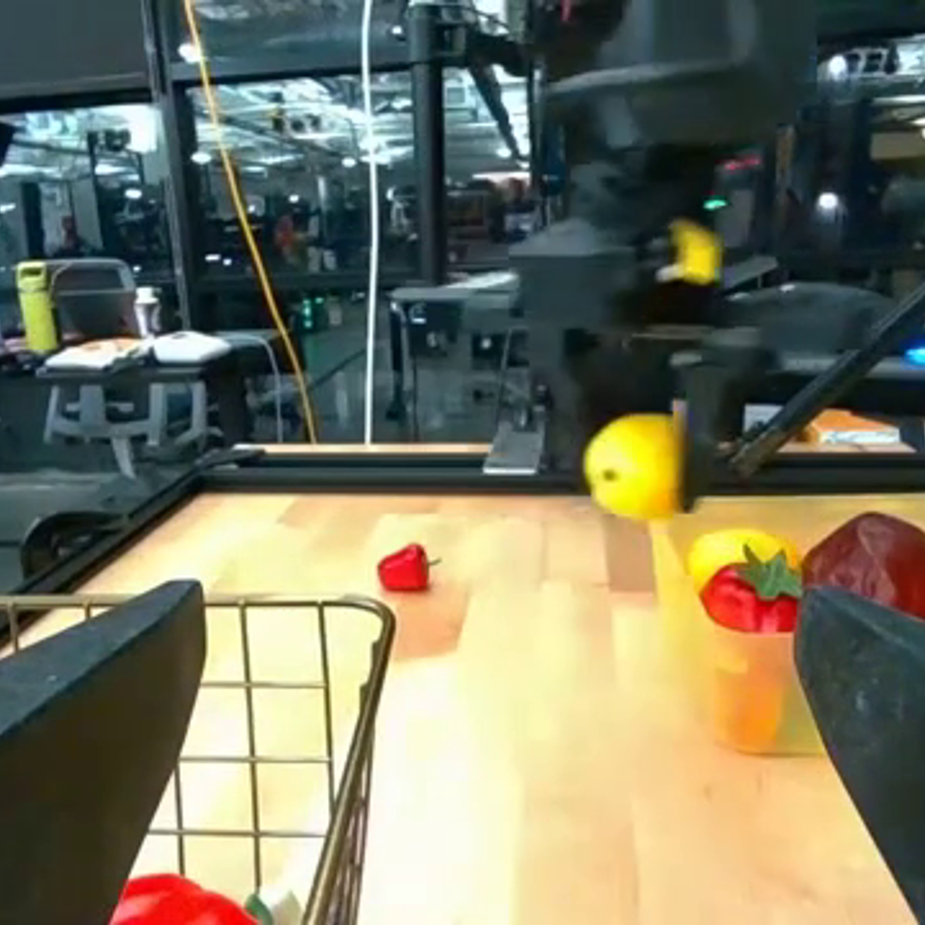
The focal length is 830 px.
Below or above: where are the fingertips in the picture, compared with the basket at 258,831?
Above
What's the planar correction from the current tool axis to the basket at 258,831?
Left 3.3 inches / down 7.8 inches
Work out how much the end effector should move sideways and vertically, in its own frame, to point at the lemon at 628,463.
Right 2.9 inches / down 2.6 inches
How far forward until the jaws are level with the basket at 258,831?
6.8 inches
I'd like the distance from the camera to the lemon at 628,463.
14.4 inches
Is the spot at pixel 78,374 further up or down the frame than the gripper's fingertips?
Up
